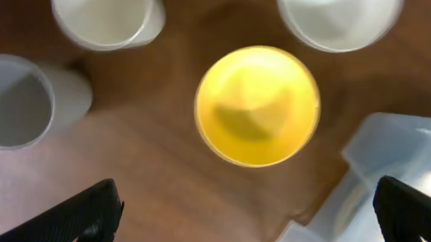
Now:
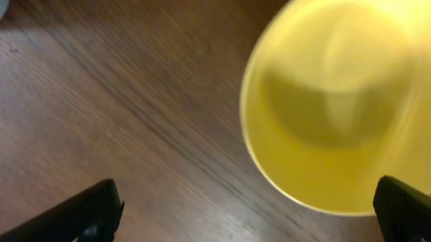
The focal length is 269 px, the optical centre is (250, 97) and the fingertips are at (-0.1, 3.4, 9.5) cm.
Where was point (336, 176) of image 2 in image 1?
[261, 149]
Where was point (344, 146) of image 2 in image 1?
[266, 135]
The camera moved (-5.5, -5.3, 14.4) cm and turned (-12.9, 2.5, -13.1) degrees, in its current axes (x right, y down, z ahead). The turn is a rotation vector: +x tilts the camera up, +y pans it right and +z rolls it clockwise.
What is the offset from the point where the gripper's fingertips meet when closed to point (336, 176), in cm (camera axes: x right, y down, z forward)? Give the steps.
Match in image 1: (261, 149)
Lens distortion: small
Corrected for the turn = (261, 149) rotated by (12.9, -2.5, 13.1) degrees = (244, 88)
Parallax in x = 244 - 336 = -92 px
Pixels from centre = 244 - 250 = -6 px
Depth = (focal length * move right - pixels from centre * move ahead) / parallax = (269 * (-5.5) - (-6) * 14.4) / (-92) = (-1479.5 - (-86.4)) / (-92) = -1393.1 / (-92) = 15.1 cm
Right of the camera = (x - centre x) * depth / focal length = (336 - 250) * 15.1 / 269 = 4.8 cm
Down from the camera = (y - centre y) * depth / focal length = (176 - 97) * 15.1 / 269 = 4.4 cm
Offset = (right, down, depth) - fingertips = (4.8, 4.4, 15.1) - (-0.1, 3.4, 9.5) = (4.9, 1.0, 5.6) cm
Between the fingers? no
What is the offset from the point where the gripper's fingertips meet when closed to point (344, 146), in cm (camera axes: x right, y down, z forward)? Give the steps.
Match in image 1: (266, 135)
Lens distortion: small
Corrected for the turn = (266, 135) rotated by (12.9, -2.5, 13.1) degrees = (252, 76)
Parallax in x = 252 - 344 = -92 px
Pixels from centre = 252 - 250 = 2 px
Depth = (focal length * move right - pixels from centre * move ahead) / parallax = (269 * (-5.5) - 2 * 14.4) / (-92) = (-1479.5 - 28.8) / (-92) = -1508.3 / (-92) = 16.4 cm
Right of the camera = (x - centre x) * depth / focal length = (344 - 250) * 16.4 / 269 = 5.7 cm
Down from the camera = (y - centre y) * depth / focal length = (146 - 97) * 16.4 / 269 = 3.0 cm
Offset = (right, down, depth) - fingertips = (5.7, 3.0, 16.4) - (-0.1, 3.4, 9.5) = (5.8, -0.4, 6.9) cm
Between the fingers? no
